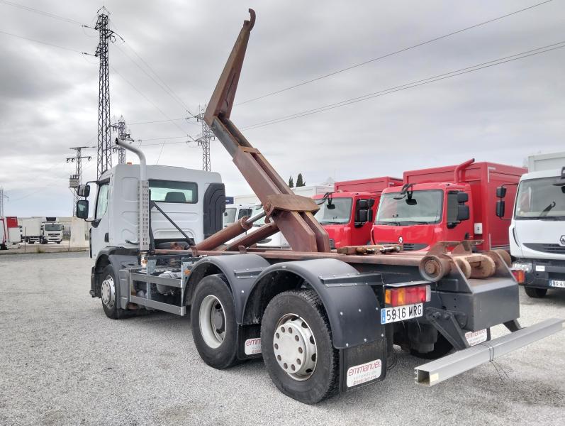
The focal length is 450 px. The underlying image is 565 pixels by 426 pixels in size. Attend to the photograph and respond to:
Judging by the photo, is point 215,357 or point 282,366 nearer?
point 282,366

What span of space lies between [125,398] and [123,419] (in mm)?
425

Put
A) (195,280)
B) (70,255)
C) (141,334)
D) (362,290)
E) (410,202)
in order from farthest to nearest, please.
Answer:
(70,255) > (410,202) > (141,334) > (195,280) > (362,290)

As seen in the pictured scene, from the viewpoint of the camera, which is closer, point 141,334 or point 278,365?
point 278,365

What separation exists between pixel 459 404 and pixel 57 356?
4217mm

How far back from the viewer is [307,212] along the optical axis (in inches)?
209

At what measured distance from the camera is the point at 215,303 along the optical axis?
4789 millimetres

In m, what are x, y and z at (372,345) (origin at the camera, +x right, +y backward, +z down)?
(0.70, -3.51, 1.03)

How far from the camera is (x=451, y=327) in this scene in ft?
11.3

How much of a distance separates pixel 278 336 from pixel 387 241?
5.87m

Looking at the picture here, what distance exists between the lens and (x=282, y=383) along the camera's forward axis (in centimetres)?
381

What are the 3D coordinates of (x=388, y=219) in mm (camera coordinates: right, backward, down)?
(2237, -9492, 127)

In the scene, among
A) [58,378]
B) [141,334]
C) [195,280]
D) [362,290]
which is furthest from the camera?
[141,334]

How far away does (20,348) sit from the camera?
214 inches

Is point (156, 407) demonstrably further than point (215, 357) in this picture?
No

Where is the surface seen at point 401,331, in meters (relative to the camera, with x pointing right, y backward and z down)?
(1.08, -4.11, 1.07)

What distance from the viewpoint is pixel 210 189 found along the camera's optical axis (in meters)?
8.16

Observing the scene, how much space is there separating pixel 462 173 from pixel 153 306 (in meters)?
7.39

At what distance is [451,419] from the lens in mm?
3354

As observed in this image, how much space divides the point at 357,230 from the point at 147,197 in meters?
5.71

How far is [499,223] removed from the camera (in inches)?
402

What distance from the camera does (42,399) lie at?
3.82m

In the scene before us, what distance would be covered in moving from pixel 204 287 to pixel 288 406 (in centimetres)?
165
